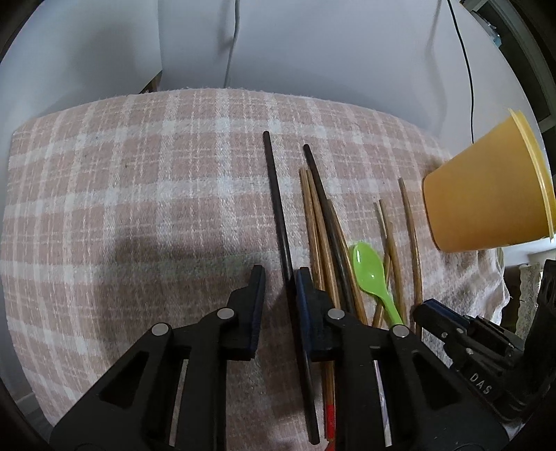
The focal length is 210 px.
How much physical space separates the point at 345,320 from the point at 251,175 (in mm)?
90

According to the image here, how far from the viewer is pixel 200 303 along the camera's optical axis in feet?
0.320

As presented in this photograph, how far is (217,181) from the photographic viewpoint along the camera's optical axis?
11.5 centimetres

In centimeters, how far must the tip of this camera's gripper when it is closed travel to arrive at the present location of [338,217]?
5.2

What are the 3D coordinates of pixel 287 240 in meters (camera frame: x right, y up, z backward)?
(0.005, -0.012, -0.118)

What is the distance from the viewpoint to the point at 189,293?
0.097m

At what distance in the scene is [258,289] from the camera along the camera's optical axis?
93 mm

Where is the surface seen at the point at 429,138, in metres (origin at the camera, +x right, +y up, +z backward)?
(0.186, 0.097, -0.201)

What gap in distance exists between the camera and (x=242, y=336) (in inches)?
2.68

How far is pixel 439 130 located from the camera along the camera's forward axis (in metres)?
0.247

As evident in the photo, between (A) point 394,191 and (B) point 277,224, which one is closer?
(B) point 277,224

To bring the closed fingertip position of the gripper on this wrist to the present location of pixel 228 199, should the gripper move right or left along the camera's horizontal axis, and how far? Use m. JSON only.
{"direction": "left", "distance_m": 0.026}

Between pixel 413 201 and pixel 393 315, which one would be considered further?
pixel 413 201

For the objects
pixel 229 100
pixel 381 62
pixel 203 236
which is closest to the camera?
pixel 203 236

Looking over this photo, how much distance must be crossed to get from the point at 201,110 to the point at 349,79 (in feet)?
0.731

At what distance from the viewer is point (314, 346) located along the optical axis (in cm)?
6.4

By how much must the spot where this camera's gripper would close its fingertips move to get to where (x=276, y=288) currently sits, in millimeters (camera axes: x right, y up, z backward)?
(0, -3, 20)

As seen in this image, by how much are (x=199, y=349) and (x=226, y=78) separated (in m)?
0.368

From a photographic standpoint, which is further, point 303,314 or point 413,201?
point 413,201

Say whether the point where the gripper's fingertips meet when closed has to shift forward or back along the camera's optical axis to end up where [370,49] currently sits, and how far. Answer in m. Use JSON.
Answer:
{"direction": "forward", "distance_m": 0.052}

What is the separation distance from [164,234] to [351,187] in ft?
0.395

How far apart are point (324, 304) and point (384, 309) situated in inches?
2.75

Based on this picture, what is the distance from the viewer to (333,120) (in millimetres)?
152

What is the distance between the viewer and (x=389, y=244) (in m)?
0.138

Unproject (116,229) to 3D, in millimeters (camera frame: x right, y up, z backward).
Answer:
(-88, -6, -92)

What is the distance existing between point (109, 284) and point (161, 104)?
118mm

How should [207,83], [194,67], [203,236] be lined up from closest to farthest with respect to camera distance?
[203,236], [194,67], [207,83]
